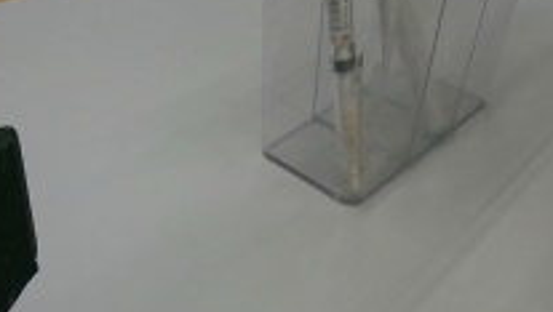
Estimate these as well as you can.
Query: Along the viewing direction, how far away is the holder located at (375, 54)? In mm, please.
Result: It's roughly 213 mm from the lens.
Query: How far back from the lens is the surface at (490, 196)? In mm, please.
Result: Maybe 269 mm.
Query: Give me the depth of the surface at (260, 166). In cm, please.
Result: Close to 28.2 cm.
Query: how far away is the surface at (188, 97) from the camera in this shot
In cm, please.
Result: Looks like 33.1 cm.
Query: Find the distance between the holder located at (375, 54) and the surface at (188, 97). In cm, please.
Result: Roughly 14.6 cm in a straight line.
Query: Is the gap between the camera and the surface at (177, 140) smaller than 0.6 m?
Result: yes
